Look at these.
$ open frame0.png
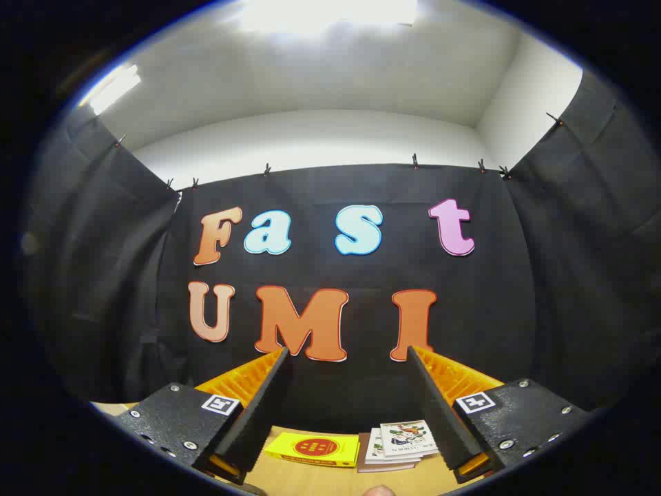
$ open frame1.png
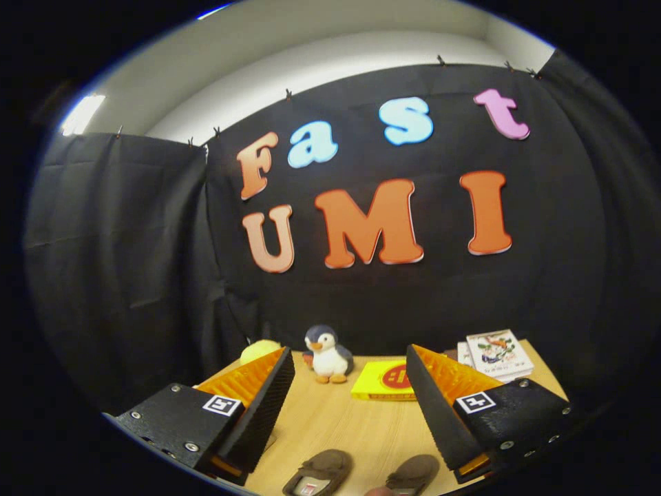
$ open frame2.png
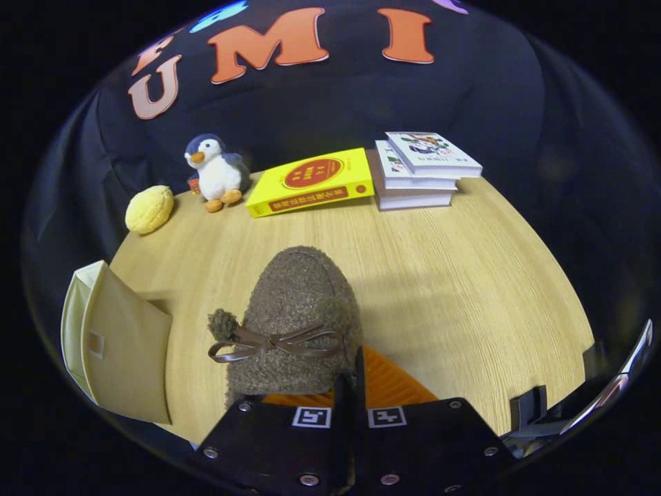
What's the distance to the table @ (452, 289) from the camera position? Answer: around 28.4 centimeters
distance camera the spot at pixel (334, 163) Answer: around 47.9 centimeters
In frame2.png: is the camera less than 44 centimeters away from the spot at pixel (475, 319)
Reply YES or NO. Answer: YES
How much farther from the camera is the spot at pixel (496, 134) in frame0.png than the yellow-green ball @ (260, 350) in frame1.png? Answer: 80.9 centimeters
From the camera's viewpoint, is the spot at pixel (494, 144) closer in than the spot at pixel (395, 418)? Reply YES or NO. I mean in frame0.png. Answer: NO
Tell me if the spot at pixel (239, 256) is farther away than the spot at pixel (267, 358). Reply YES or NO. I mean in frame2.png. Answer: YES
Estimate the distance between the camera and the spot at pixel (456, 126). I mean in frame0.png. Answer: around 182.0 centimeters
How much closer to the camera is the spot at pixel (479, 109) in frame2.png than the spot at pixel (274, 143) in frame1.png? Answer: 47.2 centimeters
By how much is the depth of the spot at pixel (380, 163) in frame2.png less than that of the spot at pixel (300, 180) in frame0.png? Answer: 57.3 centimeters
